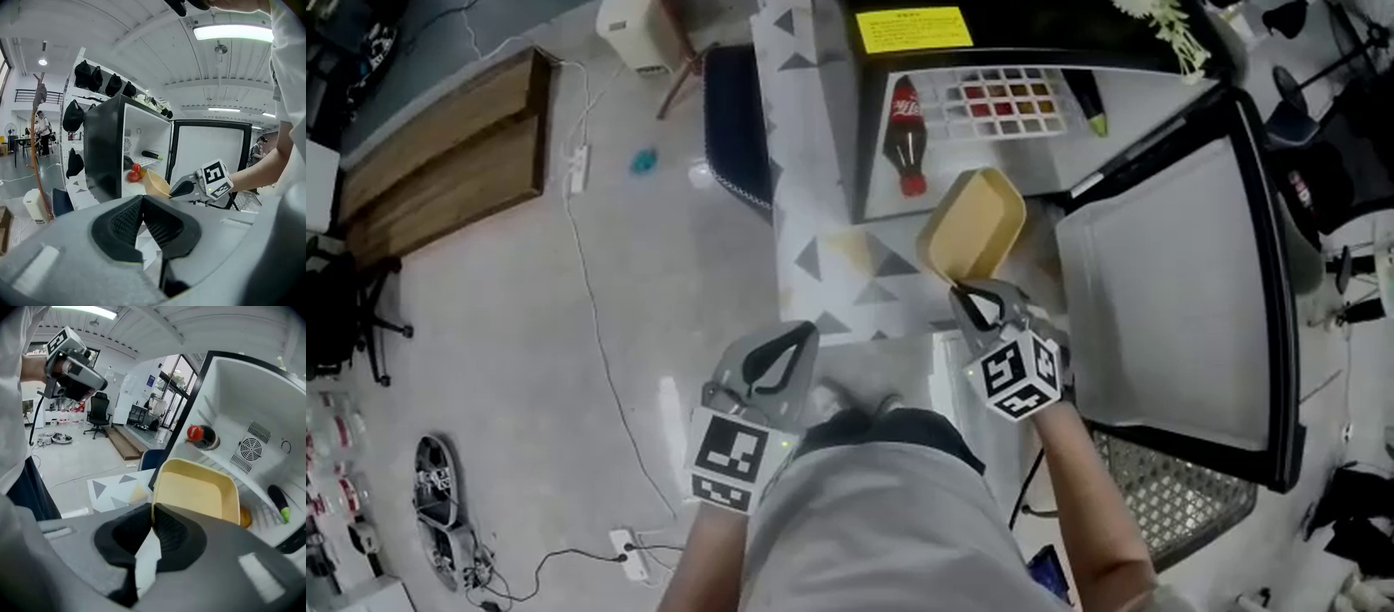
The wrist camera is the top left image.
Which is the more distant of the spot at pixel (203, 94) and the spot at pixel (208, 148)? spot at pixel (203, 94)
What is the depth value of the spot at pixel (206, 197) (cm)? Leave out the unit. 22.4
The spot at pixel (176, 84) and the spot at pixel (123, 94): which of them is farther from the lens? spot at pixel (176, 84)
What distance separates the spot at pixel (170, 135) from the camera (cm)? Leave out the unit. 57.0
